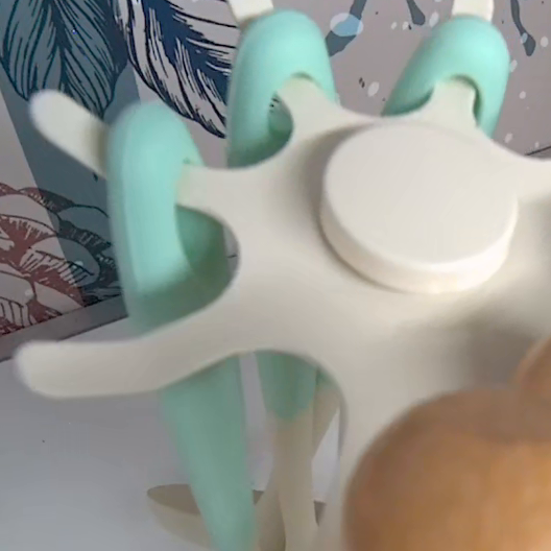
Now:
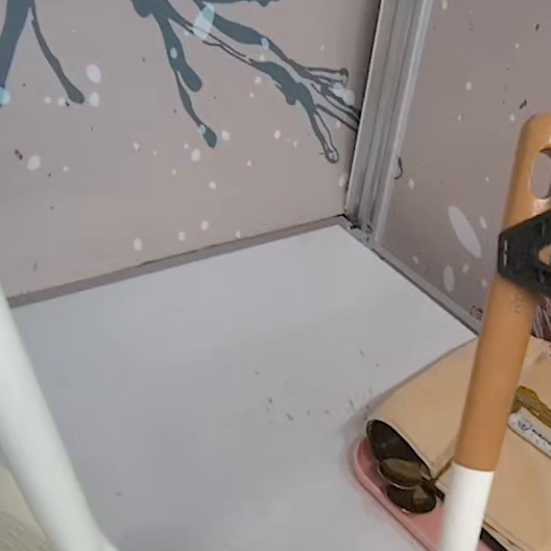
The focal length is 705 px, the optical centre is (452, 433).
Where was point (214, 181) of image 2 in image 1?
[524, 90]
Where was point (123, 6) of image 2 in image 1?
out of view
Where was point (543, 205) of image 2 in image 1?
moved
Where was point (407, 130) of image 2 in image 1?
out of view
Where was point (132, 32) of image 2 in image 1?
out of view
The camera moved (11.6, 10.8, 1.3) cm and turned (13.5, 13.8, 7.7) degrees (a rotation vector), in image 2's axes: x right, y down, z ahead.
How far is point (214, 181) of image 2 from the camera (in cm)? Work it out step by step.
Same point in image 1: (524, 90)
Lens distortion: small, but non-square pixels can throw off triangulation
Depth: about 75.6 cm
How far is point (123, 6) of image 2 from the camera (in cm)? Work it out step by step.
Same point in image 1: out of view, so can't triangulate
Depth: about 60.1 cm
